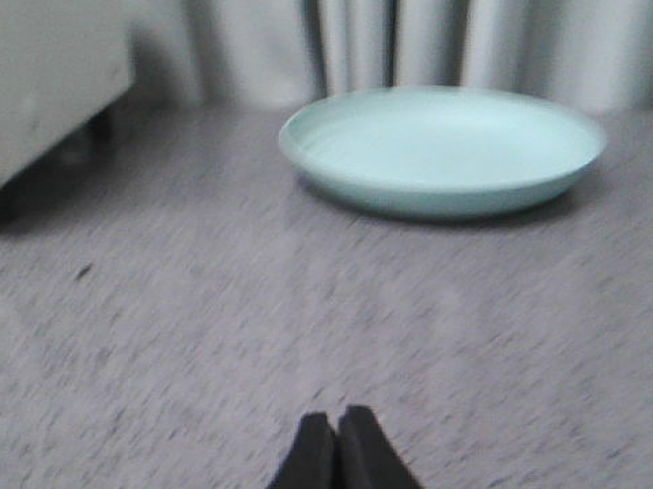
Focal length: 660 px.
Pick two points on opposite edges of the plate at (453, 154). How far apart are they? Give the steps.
Physical span ≈ 19.5 cm
Edge pixels: (285, 153), (600, 153)
Apparent span = 600 − 285 = 315 px
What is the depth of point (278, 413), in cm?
23.7
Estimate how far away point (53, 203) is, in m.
0.404
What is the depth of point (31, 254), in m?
0.344
